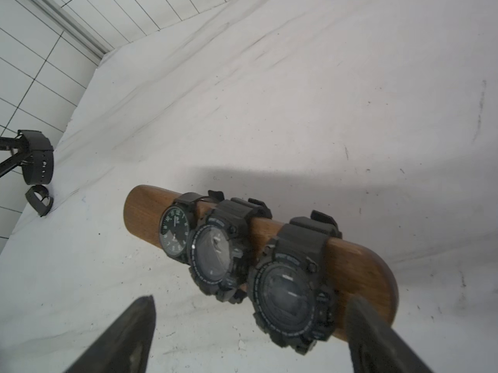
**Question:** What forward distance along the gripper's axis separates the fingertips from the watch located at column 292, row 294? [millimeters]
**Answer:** 23 mm in the pointing direction.

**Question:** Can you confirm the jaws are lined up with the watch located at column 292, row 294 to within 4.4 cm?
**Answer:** yes

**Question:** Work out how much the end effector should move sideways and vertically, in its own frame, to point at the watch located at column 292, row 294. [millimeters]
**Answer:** Shift 20 mm to the right and 21 mm down.

